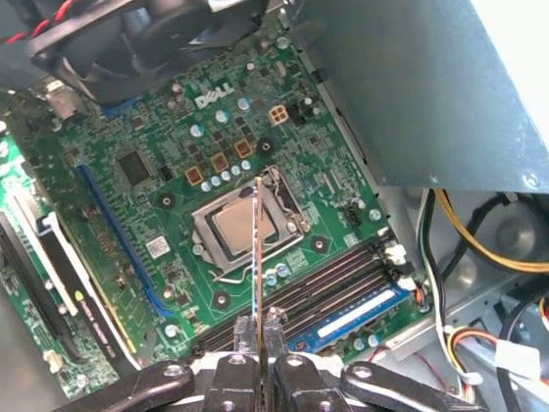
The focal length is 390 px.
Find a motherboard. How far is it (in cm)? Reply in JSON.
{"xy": [133, 201], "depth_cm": 25.6}
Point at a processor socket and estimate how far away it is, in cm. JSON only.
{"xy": [223, 223], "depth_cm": 25.3}
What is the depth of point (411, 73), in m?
0.173
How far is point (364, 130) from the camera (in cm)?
25.4
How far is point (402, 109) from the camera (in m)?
0.196
